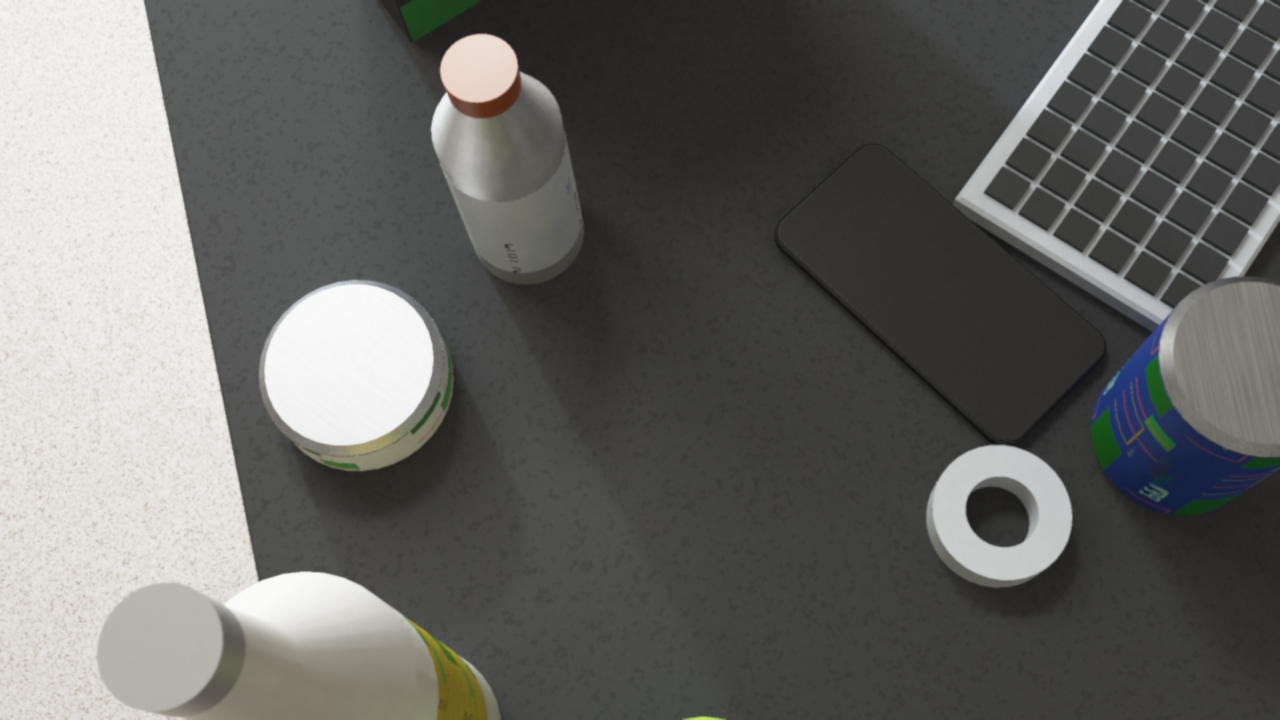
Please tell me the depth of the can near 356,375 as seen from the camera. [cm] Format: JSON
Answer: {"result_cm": 63}
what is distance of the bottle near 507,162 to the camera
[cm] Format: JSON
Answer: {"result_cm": 57}
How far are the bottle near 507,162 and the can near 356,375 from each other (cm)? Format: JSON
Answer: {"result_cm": 13}
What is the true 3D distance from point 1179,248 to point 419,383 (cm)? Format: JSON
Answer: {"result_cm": 36}
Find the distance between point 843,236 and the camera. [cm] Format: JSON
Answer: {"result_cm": 67}
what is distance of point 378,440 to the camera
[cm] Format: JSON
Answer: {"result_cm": 62}
